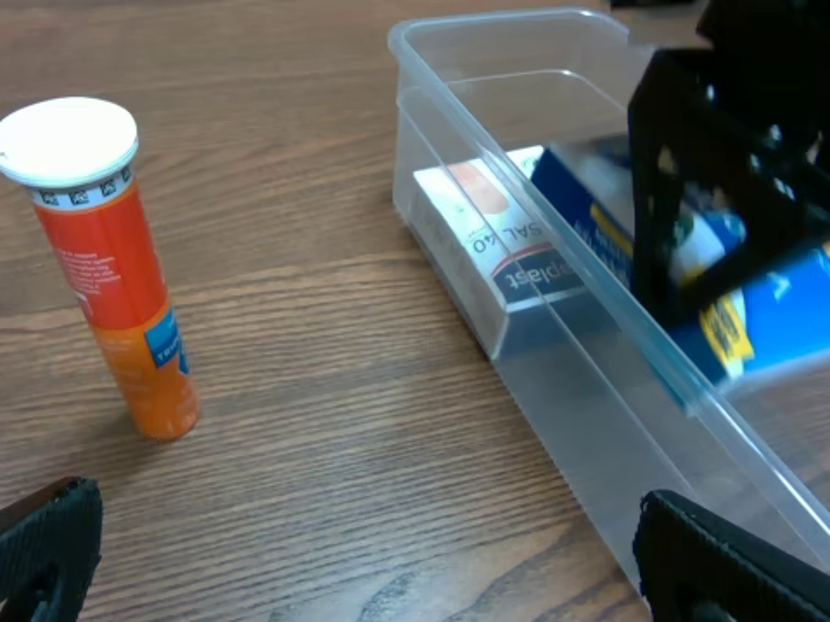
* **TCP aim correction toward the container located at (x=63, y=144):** 2.8 inches to the left and 2.0 inches up
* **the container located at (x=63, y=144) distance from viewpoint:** 5.2 inches
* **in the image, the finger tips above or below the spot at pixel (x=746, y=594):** above
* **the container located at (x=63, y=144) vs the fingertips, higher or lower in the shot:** higher
